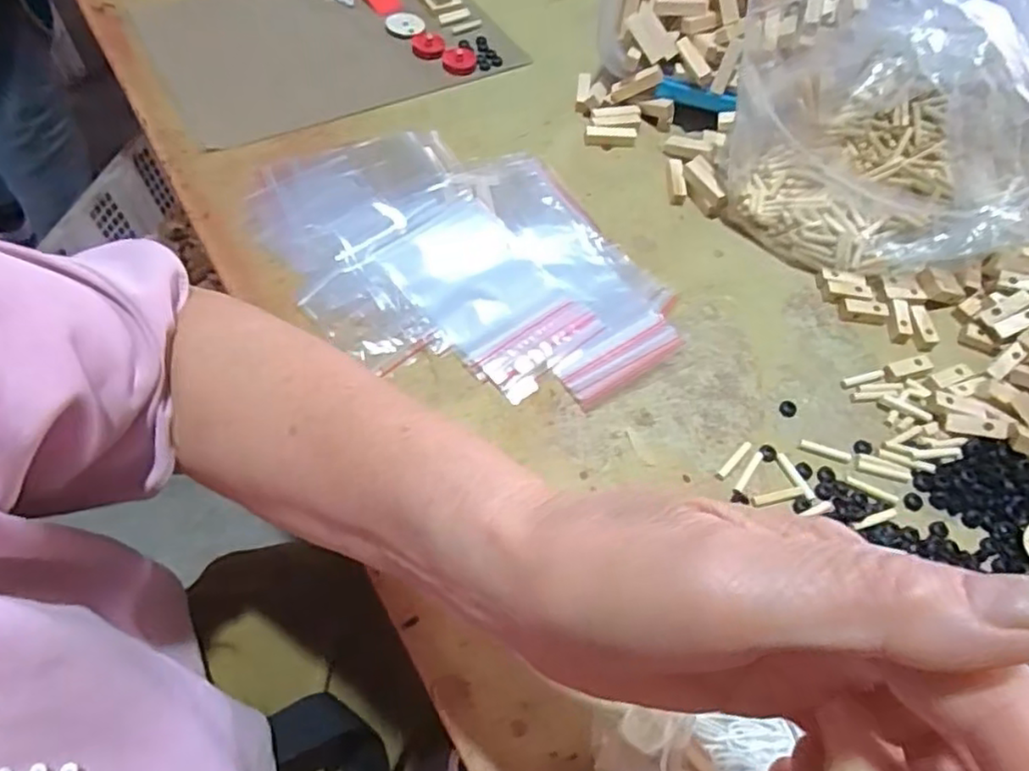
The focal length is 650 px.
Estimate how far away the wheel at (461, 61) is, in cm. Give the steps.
Endpoints: (441, 61), (476, 61)
Actual size ≈ 3.0 cm
Apparent size = 476 − 441 = 35 px
Distance = focal length × actual size ÷ apparent size = 650 × 3.0 ÷ 35 = 55.7 cm
